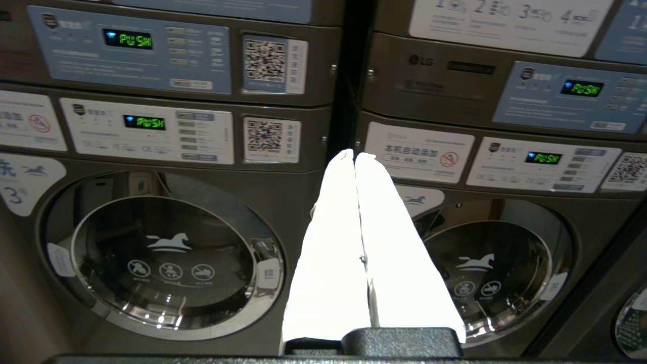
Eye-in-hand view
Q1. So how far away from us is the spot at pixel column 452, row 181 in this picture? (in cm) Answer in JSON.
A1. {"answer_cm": 65.7}

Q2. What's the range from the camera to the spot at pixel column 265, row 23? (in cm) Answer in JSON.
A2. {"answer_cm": 50.1}

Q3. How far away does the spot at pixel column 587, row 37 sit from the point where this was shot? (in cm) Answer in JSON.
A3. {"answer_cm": 51.1}

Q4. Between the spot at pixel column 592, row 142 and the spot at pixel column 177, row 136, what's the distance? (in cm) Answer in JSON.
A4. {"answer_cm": 76.5}

